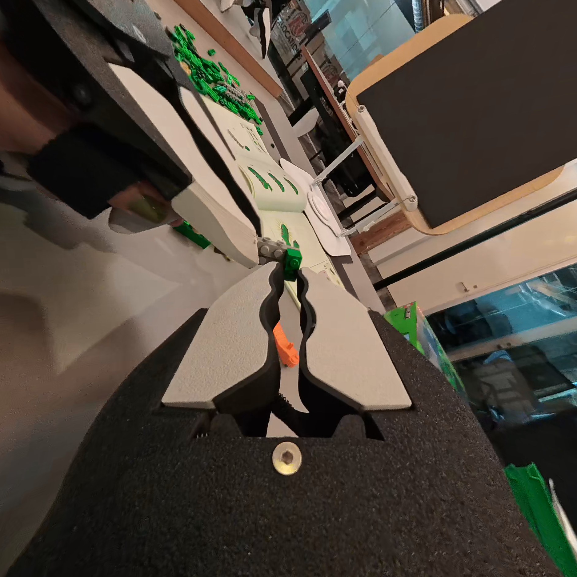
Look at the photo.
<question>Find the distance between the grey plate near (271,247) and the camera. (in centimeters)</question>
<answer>roughly 13.9 centimeters</answer>
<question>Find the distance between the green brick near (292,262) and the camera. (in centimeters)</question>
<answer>roughly 13.7 centimeters</answer>
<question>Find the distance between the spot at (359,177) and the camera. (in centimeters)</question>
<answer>roughly 168.0 centimeters</answer>
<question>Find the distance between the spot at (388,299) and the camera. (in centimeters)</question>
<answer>roughly 352.8 centimeters</answer>
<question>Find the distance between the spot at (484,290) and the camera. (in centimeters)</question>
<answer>roughly 315.1 centimeters</answer>
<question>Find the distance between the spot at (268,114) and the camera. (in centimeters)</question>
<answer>roughly 58.1 centimeters</answer>
